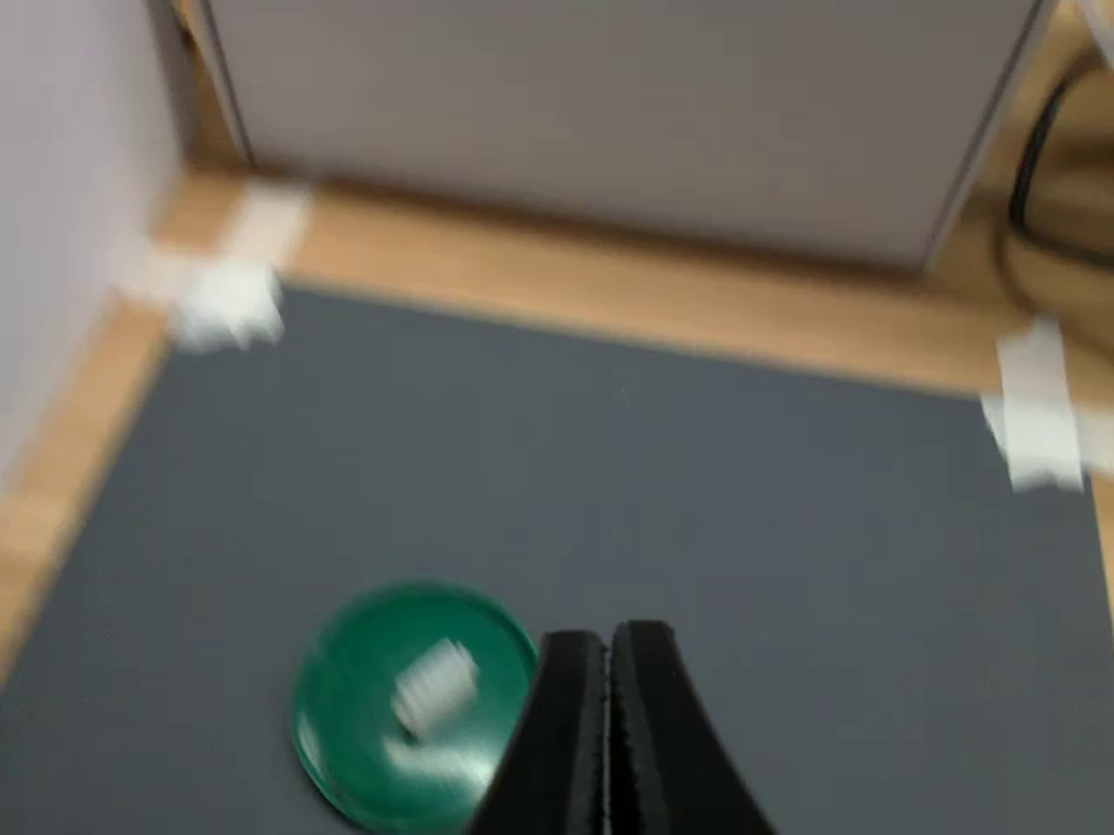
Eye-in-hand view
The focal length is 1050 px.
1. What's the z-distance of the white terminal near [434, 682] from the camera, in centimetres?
Somewhere near 37.3 cm.
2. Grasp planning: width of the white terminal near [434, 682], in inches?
Somewhere near 1.3 in.
